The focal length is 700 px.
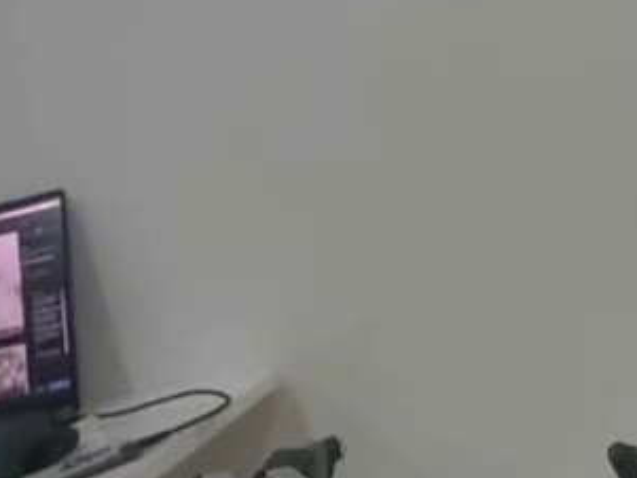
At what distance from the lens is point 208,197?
818mm

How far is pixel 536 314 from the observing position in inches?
27.28

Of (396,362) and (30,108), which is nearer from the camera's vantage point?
(396,362)

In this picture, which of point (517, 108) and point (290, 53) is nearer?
point (517, 108)

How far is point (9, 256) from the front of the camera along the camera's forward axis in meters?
0.876

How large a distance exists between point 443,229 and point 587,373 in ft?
0.696

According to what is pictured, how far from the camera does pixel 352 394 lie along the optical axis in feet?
2.521

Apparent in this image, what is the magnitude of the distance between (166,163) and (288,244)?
170 mm

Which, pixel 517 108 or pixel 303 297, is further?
pixel 303 297

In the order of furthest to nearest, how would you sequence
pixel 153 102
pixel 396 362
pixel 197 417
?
1. pixel 153 102
2. pixel 396 362
3. pixel 197 417

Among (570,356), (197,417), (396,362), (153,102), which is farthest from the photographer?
(153,102)

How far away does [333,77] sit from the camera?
29.95 inches

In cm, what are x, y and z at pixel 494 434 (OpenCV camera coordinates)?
(18.7, 20.9, 71.4)

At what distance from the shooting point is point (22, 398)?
32.80 inches

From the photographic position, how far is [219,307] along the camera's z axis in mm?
820

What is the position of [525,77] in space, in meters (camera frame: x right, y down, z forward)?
(0.210, -0.164, 0.688)

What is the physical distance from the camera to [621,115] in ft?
2.151

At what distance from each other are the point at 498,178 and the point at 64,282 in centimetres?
50.1

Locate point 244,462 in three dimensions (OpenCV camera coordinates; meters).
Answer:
(-0.082, 0.258, 0.819)

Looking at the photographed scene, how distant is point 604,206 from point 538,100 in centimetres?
12.6

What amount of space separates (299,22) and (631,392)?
52.3 centimetres

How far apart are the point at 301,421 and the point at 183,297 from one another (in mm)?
197

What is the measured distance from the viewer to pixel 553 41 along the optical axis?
677 millimetres
